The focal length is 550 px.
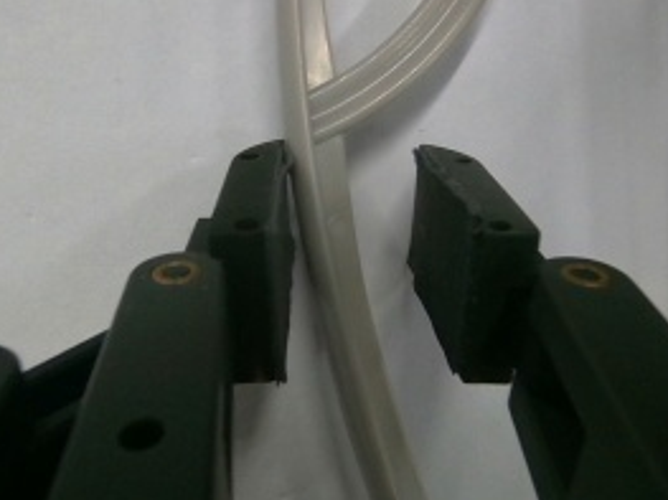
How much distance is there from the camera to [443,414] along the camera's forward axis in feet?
0.37

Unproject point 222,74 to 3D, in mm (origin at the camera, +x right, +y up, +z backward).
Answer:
(-23, 36, -112)

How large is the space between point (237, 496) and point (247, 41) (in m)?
0.09

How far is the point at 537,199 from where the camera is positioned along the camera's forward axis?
12.4 centimetres

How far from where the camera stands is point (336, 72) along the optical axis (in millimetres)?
117

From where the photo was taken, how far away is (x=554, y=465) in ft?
0.21

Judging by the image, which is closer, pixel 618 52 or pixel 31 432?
pixel 31 432

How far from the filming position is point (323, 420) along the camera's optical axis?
107 mm

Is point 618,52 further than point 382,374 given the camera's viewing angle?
Yes

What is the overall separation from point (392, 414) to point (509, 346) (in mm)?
37

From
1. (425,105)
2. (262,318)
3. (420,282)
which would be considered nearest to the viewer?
(262,318)

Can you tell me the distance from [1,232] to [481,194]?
0.08m

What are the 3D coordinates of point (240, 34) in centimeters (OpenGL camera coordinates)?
(-2.0, 4.5, -11.4)

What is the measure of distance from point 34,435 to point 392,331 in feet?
0.24

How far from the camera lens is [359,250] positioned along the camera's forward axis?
0.11 metres

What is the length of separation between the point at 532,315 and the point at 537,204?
0.06m

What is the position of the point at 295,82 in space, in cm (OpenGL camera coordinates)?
(-0.8, 3.4, -11.0)

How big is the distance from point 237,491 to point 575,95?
114 millimetres

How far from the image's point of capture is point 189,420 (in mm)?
47

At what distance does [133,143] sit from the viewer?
0.11m

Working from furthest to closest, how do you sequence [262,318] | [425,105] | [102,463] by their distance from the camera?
[425,105]
[262,318]
[102,463]

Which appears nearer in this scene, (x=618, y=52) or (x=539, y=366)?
(x=539, y=366)

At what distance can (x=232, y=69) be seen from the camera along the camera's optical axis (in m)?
0.11
